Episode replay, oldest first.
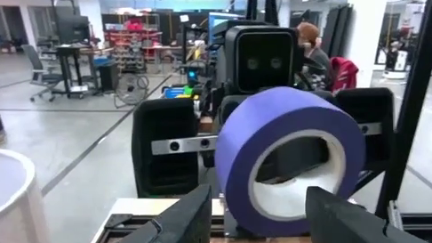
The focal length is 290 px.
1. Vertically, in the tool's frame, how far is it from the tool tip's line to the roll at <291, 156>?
Shift 7 mm up to line up.
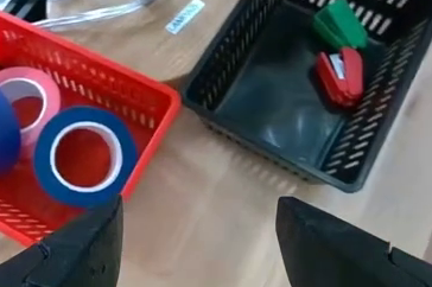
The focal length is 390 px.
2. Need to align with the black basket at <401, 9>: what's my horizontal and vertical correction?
You'd go 150 mm to the right and 60 mm up.
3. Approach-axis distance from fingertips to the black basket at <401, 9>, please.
About 183 mm, forward only.
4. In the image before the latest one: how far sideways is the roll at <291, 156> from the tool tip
17 mm to the right, approximately.
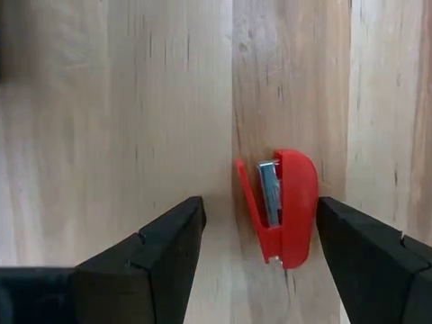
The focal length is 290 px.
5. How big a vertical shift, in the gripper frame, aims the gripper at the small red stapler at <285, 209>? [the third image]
Move 7 mm up.
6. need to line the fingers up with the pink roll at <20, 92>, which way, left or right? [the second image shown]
Left, as far as I can tell.
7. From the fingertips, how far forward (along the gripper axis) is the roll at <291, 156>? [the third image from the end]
About 34 mm.
